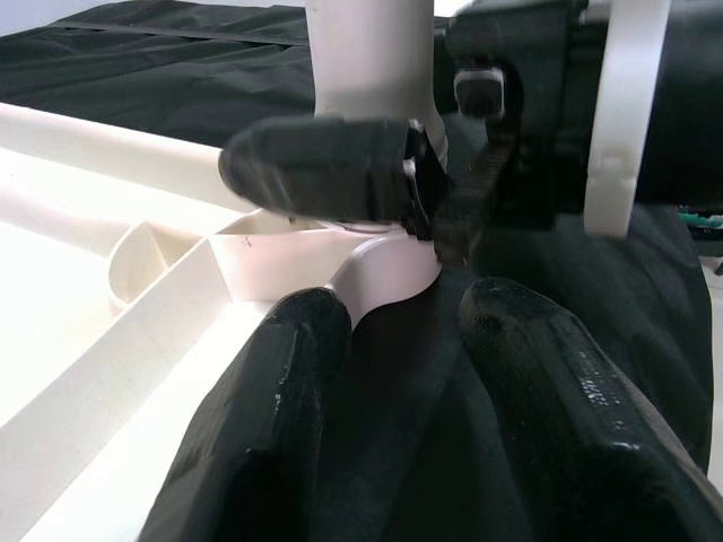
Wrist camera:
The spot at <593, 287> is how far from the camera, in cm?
17.1 cm or so.
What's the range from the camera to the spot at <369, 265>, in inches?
I'd estimate 5.5 in.
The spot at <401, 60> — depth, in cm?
I'd estimate 11.6 cm.
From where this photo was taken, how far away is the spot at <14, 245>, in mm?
Looks like 203 mm.
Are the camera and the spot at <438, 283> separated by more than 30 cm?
no
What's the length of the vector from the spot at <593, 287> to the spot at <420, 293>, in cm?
About 6.5 cm.
